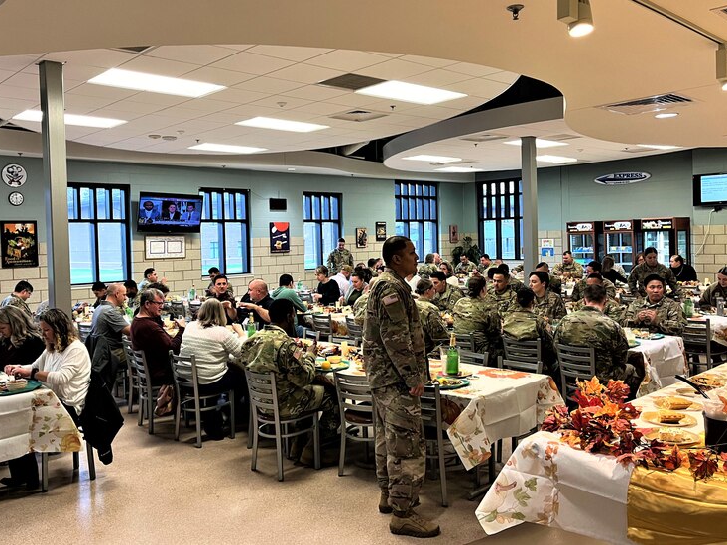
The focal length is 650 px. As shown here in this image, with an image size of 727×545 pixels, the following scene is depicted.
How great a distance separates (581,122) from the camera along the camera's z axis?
734 cm

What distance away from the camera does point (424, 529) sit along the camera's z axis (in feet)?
11.9

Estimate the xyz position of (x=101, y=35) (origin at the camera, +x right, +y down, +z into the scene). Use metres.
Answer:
(-1.64, -1.49, 4.02)

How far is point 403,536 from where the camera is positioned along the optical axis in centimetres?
366

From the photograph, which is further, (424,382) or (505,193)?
(505,193)

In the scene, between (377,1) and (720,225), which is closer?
(377,1)

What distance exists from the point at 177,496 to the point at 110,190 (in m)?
9.21

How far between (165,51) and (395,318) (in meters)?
3.16

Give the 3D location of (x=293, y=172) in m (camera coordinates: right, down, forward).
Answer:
(-1.62, -2.29, 14.83)

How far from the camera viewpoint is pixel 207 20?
385 cm

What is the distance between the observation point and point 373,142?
1616 cm

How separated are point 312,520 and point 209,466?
4.38 ft

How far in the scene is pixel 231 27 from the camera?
3987 mm

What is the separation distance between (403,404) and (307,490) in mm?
1236

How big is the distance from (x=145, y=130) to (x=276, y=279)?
6234 mm

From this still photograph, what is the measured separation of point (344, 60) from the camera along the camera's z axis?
561cm

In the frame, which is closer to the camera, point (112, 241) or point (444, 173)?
point (112, 241)

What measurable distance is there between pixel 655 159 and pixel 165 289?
1098 centimetres

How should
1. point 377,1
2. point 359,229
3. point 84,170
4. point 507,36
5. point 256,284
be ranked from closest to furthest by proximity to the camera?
point 377,1 < point 507,36 < point 256,284 < point 84,170 < point 359,229

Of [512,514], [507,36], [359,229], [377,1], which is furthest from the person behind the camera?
[359,229]

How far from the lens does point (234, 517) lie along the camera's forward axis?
400 centimetres

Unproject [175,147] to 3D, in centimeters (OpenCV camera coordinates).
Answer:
(-318, -212, 1087)

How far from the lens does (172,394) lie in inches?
248
